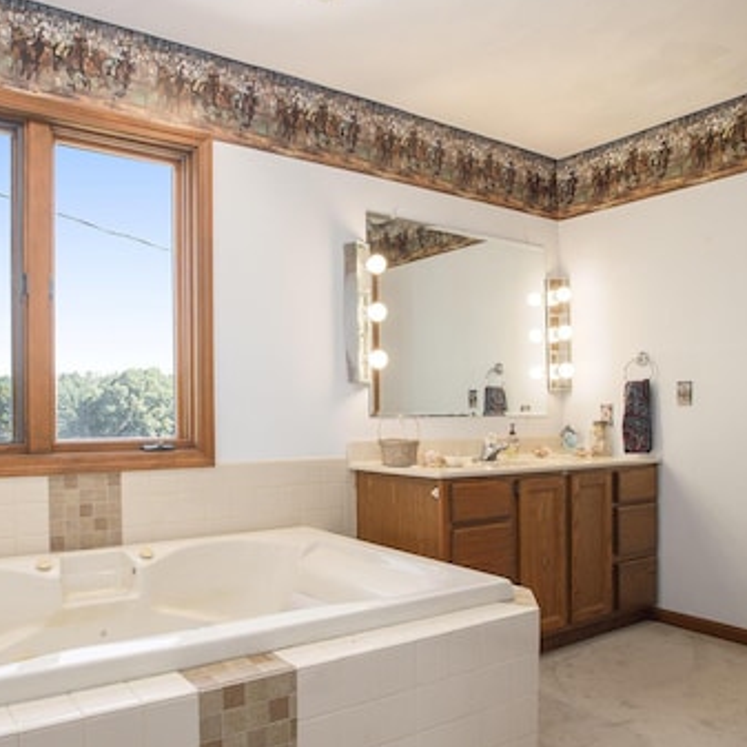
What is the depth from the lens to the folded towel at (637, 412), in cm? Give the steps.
Edge pixels: (637, 379), (637, 453)
Real size parallel to the image plane: about 40.0 cm
Size in pixels = 453 - 379 = 74 px
Focal length: about 660 px
Distance from the camera = focal length * real size / size in pixels = 660 * 40.0 / 74 = 356.8 cm
